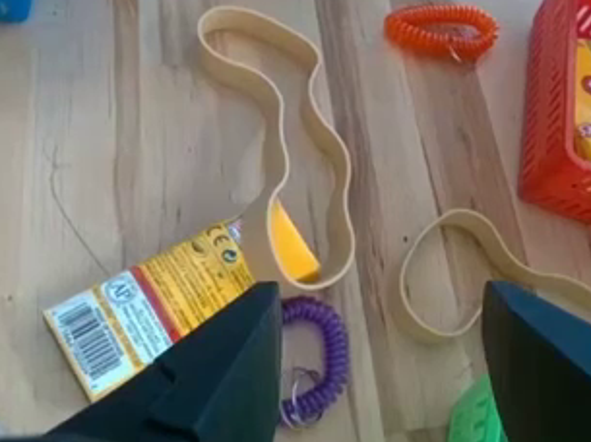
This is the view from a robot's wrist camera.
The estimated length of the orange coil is 6.3 centimeters.
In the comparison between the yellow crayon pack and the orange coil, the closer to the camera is the yellow crayon pack.
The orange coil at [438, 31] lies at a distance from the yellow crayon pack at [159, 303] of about 21.2 centimeters.
